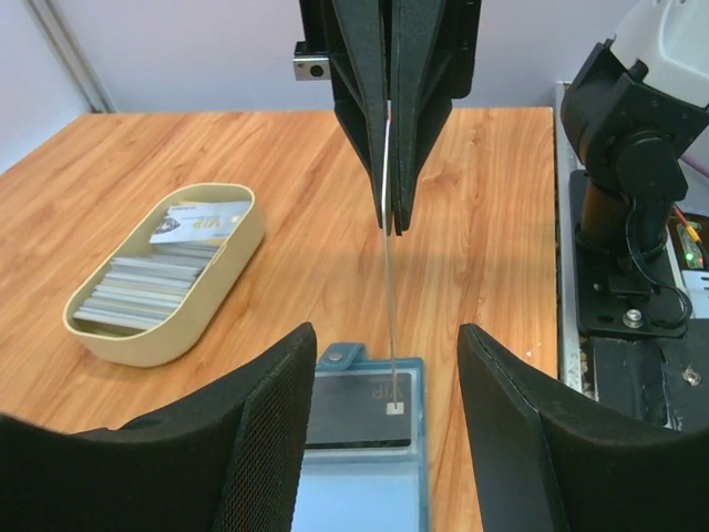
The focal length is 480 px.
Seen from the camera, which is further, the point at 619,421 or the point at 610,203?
the point at 610,203

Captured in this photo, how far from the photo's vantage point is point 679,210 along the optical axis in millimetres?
399

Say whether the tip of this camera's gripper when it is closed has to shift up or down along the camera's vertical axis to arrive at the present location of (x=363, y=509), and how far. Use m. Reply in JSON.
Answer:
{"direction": "down", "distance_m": 0.114}

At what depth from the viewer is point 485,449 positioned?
0.333 ft

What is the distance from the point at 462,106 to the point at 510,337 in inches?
16.53

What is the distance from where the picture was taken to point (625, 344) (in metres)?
0.319

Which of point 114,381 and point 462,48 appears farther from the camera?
point 114,381

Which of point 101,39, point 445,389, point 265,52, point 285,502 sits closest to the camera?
point 285,502

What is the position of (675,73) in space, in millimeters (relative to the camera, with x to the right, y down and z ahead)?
(184, -111, 261)

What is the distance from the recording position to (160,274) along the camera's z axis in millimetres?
396

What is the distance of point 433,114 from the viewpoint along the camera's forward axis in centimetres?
20.1

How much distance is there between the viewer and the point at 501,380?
0.092m

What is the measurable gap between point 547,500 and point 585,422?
0.043ft

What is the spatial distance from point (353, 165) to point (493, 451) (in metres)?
0.472

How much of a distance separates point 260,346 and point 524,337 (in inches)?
7.83

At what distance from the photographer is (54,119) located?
762 millimetres

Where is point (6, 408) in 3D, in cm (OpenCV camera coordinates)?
(-26.3, 10.8, 37.7)

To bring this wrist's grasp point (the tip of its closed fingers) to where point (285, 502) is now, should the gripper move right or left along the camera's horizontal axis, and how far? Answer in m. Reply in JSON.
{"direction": "left", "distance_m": 0.026}

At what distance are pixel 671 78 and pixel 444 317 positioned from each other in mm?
213

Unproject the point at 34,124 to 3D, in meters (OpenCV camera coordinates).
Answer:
(-0.467, -0.207, 0.732)

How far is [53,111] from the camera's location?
759 millimetres

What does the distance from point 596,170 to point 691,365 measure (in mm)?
141

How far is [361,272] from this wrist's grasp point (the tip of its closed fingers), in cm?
26.8

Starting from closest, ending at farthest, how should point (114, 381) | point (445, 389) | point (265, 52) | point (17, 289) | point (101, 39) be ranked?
point (445, 389) → point (114, 381) → point (17, 289) → point (265, 52) → point (101, 39)

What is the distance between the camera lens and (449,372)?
12.90 inches

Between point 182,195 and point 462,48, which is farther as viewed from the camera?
point 182,195

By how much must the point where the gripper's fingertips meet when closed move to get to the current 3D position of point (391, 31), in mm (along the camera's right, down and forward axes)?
(2, -98, 10)
